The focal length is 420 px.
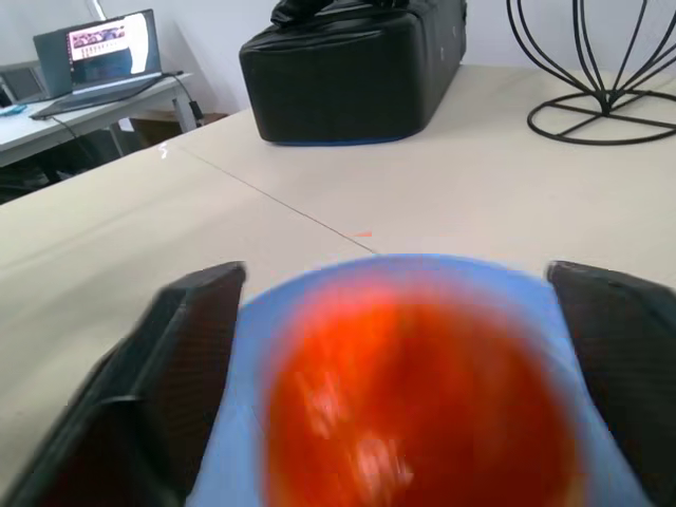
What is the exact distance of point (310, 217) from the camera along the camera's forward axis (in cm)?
35.0

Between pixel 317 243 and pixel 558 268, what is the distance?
0.752 ft

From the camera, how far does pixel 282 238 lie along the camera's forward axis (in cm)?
33.2

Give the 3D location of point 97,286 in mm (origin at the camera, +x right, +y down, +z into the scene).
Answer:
(-189, 28, 333)

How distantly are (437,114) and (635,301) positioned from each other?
438 millimetres

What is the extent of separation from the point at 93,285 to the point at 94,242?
3.32 inches

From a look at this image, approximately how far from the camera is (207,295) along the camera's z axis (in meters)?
0.08

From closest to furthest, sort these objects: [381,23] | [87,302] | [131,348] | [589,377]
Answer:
[131,348] < [589,377] < [87,302] < [381,23]

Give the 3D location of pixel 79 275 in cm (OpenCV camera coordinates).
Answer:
(-21.6, 1.9, 35.3)

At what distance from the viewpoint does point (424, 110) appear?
0.43m

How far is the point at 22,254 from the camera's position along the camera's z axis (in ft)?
1.35

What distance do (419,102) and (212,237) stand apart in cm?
24.4

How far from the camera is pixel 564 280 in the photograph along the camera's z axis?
93 mm

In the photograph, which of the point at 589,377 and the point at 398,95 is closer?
the point at 589,377

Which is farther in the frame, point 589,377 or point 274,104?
point 274,104

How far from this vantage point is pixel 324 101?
0.43 meters

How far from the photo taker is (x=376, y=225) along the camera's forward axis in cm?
31.7

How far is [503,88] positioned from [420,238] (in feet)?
0.99

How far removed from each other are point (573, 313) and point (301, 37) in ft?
1.33

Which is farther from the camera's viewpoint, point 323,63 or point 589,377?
point 323,63

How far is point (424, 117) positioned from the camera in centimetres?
43.4

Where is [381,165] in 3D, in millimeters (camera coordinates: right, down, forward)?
(47, -84, 401)

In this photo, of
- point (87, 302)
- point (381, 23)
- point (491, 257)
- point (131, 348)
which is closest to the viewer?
point (131, 348)
